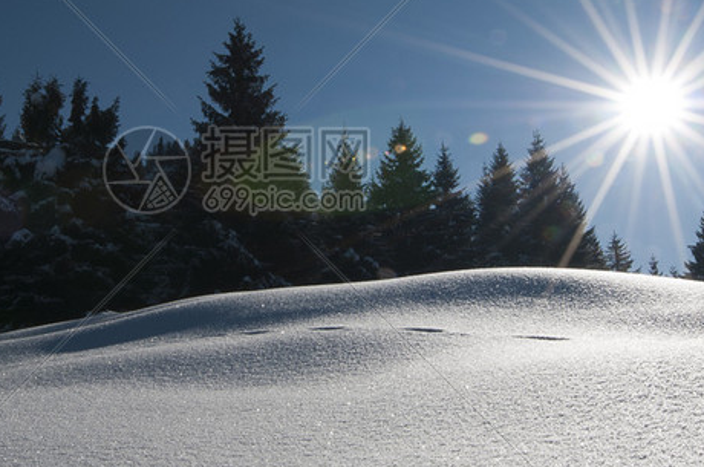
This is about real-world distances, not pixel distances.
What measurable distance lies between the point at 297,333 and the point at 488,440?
2.78 meters

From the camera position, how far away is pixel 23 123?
2537 cm

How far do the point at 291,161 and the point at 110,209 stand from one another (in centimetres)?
678

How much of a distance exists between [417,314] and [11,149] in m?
19.3

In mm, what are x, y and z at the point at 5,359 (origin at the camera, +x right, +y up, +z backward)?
(-3315, -1219, -5508)

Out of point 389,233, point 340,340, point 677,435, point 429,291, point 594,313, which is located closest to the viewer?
point 677,435

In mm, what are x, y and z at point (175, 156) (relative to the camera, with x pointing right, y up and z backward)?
(-6129, 2632, -20340)

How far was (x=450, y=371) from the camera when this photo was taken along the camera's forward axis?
3.64 metres

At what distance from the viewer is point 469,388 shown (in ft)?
10.3

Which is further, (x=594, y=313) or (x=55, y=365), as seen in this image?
(x=594, y=313)

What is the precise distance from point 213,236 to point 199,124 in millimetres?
4086

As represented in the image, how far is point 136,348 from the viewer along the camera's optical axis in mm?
5332

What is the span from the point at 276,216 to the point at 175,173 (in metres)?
3.92

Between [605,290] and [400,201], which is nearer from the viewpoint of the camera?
[605,290]

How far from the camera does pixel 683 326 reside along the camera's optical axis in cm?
522

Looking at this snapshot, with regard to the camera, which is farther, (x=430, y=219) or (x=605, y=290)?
(x=430, y=219)

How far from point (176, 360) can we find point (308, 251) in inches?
606

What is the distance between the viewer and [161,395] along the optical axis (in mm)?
3570

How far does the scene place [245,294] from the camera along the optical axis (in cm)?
813

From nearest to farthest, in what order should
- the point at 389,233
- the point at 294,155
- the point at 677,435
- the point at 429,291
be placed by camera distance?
1. the point at 677,435
2. the point at 429,291
3. the point at 294,155
4. the point at 389,233

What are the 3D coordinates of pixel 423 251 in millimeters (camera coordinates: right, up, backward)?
(2901, -712, -28220)

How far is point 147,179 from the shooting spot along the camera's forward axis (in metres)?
21.4

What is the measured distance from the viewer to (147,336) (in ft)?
20.3
